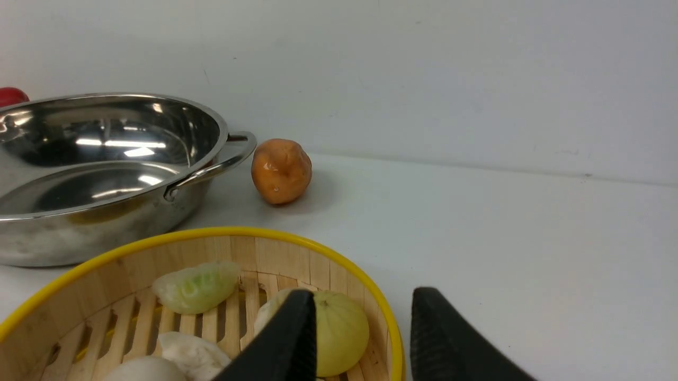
the spot at pixel (290,327) range from camera (centimeters): 9.4
the spot at pixel (473,201) depth (centimeters): 52.0
farther target (the spot at pixel (355,366), the spot at pixel (303,65)): spot at pixel (303,65)
the spot at pixel (502,76) depth (centimeters): 53.2
the spot at pixel (41,238) z-depth (centimeters): 34.9
